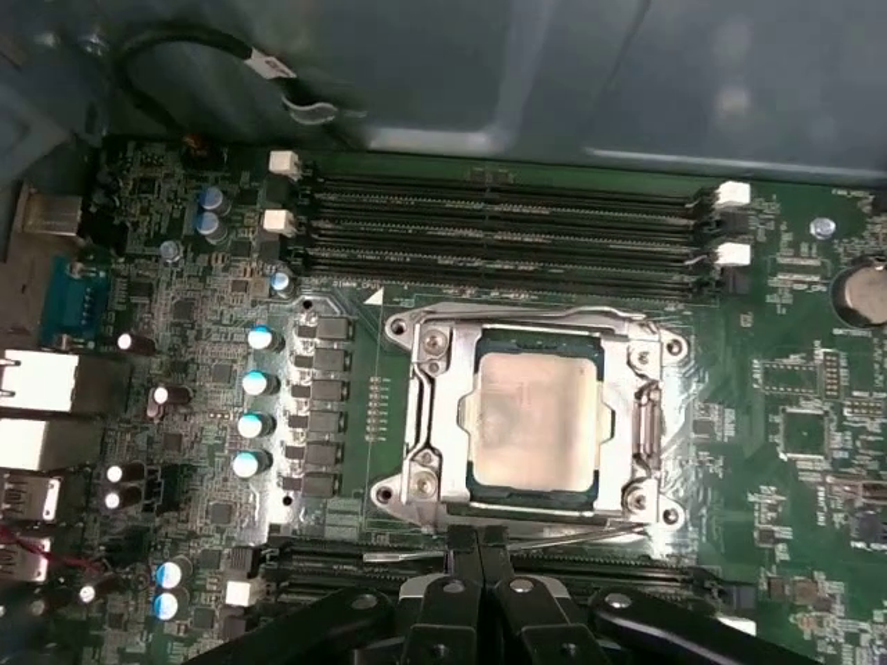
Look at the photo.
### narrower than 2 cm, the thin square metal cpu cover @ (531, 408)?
No

